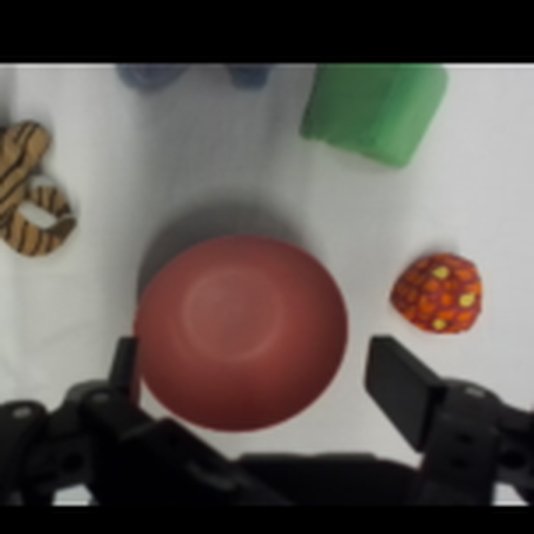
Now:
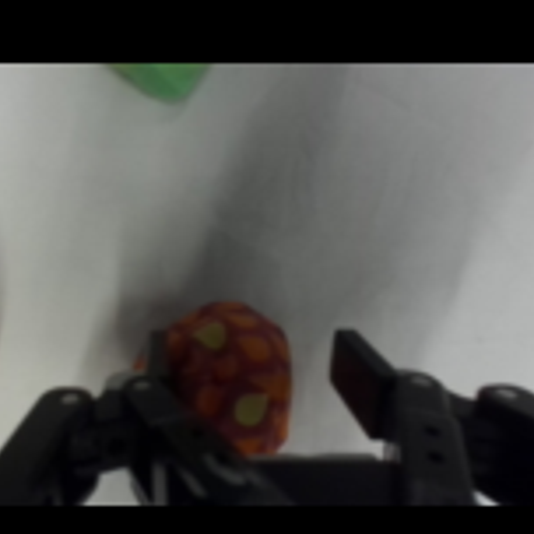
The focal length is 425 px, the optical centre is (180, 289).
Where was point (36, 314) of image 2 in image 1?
[345, 278]
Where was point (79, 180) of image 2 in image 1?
[358, 214]
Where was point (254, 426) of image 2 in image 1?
[475, 300]
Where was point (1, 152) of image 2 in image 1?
[322, 211]
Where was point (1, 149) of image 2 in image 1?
[322, 210]
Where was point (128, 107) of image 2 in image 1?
[376, 175]
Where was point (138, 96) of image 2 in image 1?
[381, 169]
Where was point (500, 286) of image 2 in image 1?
out of view
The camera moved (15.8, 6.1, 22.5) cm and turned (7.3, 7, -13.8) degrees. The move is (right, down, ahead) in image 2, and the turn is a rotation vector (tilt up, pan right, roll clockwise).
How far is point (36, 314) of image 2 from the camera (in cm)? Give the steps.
Same point in image 1: (345, 278)
Lens distortion: small
Without the rotation = (345, 278) rotated by (-7.3, -7, 13.8) degrees = (281, 364)
Parallax in x = 281 - 36 = 245 px
Pixels from centre = 281 - 180 = 101 px
Depth = (focal length * move right - pixels from centre * move ahead) / parallax = (425 * 15.8 - 101 * 22.5) / 245 = (6715 - 2272.5) / 245 = 4442.5 / 245 = 18.1 cm
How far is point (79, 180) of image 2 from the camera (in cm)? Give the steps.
Same point in image 1: (358, 214)
Lens distortion: small
Without the rotation = (358, 214) rotated by (-7.3, -7, 13.8) degrees = (305, 307)
Parallax in x = 305 - 79 = 226 px
Pixels from centre = 305 - 180 = 125 px
Depth = (focal length * move right - pixels from centre * move ahead) / parallax = (425 * 15.8 - 125 * 22.5) / 226 = (6715 - 2812.5) / 226 = 3902.5 / 226 = 17.3 cm
